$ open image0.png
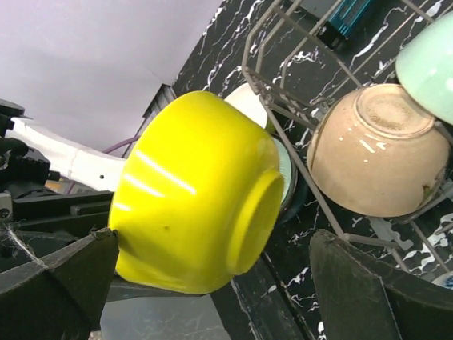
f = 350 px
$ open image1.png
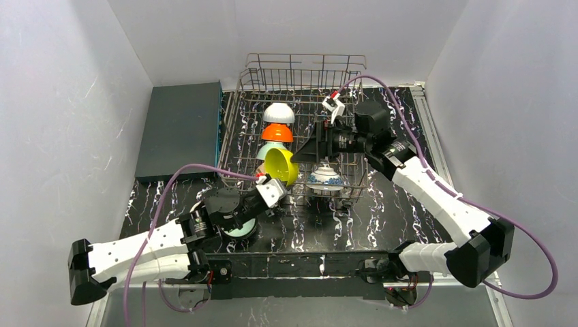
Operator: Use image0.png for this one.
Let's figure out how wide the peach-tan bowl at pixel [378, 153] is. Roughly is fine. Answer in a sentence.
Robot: My estimate is 0.11 m.
